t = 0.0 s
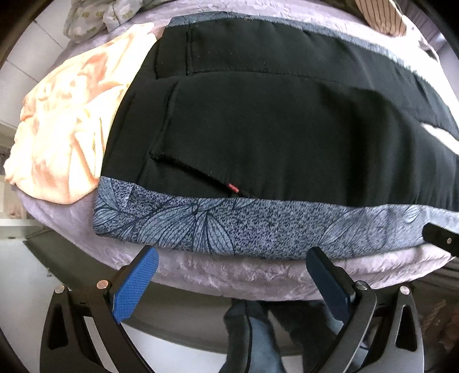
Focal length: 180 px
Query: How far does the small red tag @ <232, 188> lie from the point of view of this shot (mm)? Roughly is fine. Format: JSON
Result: {"result_mm": 151}
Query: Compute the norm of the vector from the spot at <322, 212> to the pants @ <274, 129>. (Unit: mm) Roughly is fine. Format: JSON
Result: {"result_mm": 90}
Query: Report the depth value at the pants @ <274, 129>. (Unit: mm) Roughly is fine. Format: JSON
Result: {"result_mm": 148}
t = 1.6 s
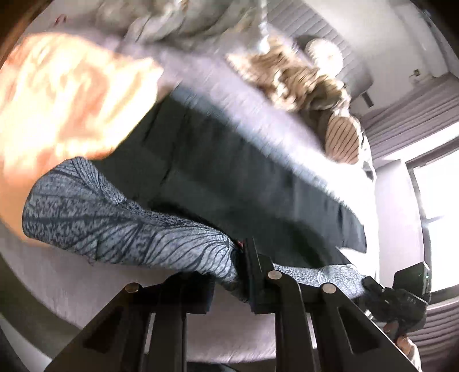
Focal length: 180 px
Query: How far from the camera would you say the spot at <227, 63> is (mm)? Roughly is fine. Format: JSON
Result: {"result_mm": 424}
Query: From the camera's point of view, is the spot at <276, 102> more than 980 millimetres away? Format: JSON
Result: {"result": false}
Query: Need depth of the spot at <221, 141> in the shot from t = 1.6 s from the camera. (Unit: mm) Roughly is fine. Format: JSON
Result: {"result_mm": 282}
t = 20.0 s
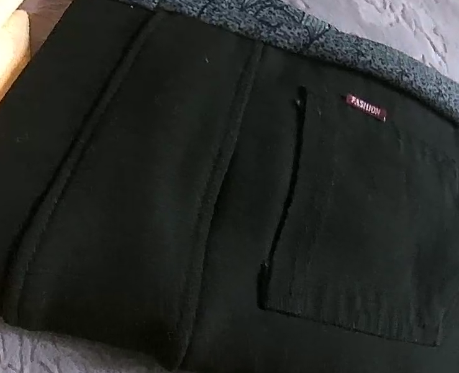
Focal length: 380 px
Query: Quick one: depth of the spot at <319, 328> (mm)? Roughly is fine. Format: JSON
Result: {"result_mm": 128}
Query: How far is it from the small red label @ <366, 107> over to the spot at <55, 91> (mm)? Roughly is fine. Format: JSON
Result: {"result_mm": 133}
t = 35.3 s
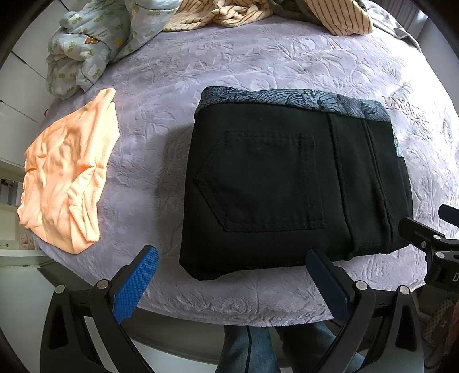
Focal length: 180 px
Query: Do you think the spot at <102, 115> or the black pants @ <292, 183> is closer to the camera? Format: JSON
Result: {"result": "black pants @ <292, 183>"}
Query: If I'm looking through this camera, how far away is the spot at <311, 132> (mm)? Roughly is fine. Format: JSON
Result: {"result_mm": 162}
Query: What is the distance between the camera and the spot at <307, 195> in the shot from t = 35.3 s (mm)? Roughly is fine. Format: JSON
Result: {"result_mm": 152}
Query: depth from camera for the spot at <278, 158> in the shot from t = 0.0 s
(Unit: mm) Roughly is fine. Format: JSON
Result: {"result_mm": 147}
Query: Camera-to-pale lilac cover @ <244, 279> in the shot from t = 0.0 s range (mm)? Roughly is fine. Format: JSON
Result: {"result_mm": 167}
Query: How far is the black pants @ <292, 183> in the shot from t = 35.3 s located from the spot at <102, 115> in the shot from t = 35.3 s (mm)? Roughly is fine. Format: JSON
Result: {"result_mm": 333}
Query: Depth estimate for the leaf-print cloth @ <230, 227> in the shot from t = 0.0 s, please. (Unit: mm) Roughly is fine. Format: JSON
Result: {"result_mm": 146}
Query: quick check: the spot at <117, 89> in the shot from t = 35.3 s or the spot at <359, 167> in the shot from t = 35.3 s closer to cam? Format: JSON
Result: {"result": "spot at <359, 167> in the shot from t = 35.3 s"}
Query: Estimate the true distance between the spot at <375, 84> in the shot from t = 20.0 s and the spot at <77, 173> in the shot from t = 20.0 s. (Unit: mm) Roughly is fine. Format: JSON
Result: {"result_mm": 141}
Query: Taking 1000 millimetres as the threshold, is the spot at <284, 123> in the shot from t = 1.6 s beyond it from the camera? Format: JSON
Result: {"result": false}
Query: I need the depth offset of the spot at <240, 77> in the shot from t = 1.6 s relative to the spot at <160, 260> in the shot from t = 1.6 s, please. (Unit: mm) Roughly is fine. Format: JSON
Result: {"result_mm": 345}
